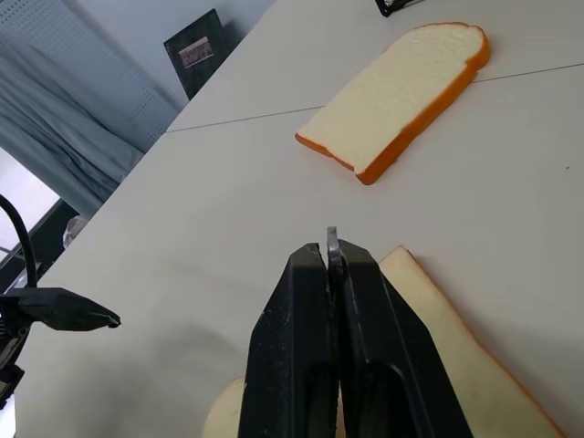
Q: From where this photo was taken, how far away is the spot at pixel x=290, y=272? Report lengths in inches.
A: About 3.1 inches.
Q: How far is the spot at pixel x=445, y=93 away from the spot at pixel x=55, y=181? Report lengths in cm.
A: That's roughly 137.4 centimeters.
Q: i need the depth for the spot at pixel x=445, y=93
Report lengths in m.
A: Looks like 0.225 meters.
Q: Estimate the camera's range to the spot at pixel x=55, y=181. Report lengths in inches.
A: Estimated at 49.4 inches.
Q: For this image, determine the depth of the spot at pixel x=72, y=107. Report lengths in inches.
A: The depth is 48.5 inches.
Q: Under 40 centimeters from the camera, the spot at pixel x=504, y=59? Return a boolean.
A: true
